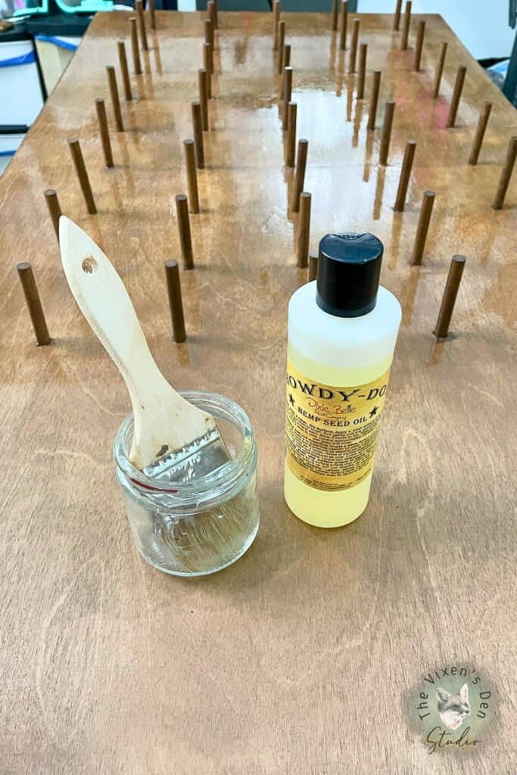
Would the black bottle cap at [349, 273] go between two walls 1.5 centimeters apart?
no

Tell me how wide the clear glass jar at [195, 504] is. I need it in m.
0.083 meters

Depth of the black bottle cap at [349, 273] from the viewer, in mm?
438 millimeters

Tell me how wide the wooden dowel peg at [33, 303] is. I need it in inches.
0.4 inches

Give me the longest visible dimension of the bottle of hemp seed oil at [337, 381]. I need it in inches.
5.7 inches

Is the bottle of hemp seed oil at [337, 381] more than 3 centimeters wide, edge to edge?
yes

